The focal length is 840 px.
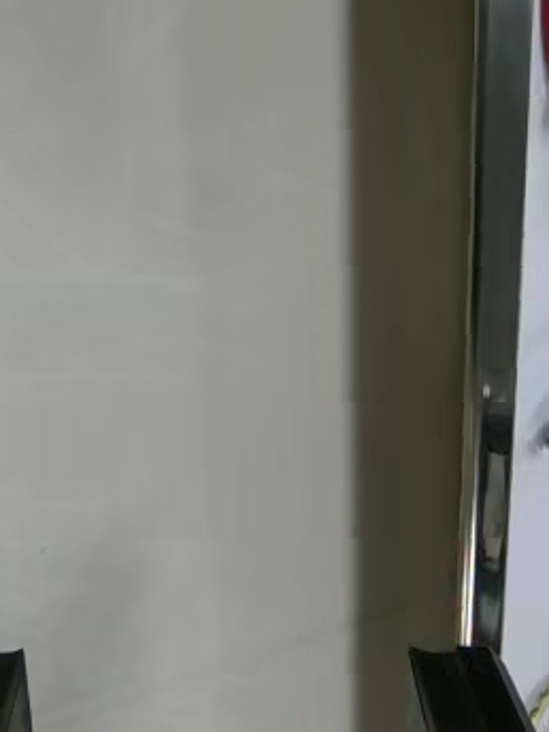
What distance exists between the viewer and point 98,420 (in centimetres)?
16.2

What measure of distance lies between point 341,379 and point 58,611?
7.6 cm

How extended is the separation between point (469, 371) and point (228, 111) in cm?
6.7

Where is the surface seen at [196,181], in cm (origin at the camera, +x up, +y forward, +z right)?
(3.5, 15.5, -1.5)

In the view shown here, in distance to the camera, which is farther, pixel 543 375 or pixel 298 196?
pixel 543 375

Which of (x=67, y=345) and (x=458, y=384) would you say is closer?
(x=67, y=345)

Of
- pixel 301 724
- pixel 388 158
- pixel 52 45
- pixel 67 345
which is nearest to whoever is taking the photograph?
pixel 52 45

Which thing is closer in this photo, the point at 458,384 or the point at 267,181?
the point at 267,181

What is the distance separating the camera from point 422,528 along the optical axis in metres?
0.22

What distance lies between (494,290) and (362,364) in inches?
1.56

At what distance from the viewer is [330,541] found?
20.2 centimetres

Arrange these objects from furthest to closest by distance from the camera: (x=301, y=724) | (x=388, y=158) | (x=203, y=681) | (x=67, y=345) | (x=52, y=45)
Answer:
(x=301, y=724), (x=203, y=681), (x=388, y=158), (x=67, y=345), (x=52, y=45)

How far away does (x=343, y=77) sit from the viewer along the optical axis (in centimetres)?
16.2

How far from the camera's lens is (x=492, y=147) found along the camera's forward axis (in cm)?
14.9

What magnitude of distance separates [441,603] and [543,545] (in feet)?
0.11

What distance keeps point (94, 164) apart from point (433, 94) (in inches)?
2.94

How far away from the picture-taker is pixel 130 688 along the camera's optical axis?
0.19m

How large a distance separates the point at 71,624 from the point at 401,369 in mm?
89

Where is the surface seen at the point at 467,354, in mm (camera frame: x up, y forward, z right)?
(3, 164, 37)

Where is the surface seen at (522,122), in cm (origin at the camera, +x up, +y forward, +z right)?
(4.4, 15.0, 4.5)

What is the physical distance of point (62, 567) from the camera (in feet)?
0.56

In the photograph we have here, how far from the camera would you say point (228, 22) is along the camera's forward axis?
147mm

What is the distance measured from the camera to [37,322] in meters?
0.15
